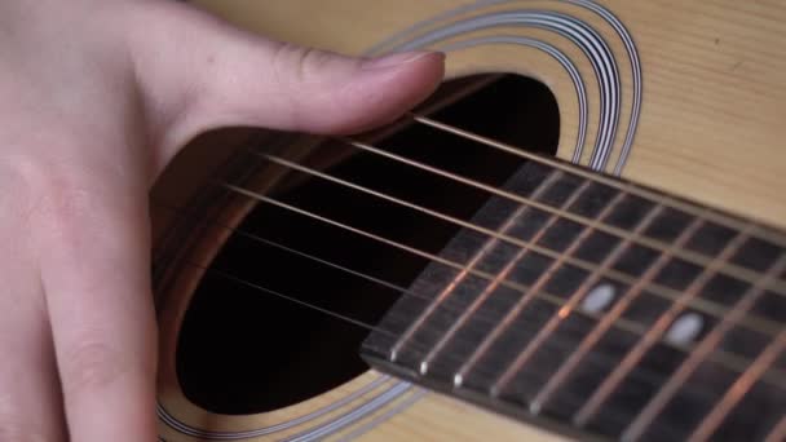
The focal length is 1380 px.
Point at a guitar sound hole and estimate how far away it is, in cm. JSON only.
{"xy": [314, 341], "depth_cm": 28.3}
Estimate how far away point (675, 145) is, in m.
0.257
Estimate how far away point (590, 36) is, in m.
0.275
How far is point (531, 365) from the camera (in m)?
0.226
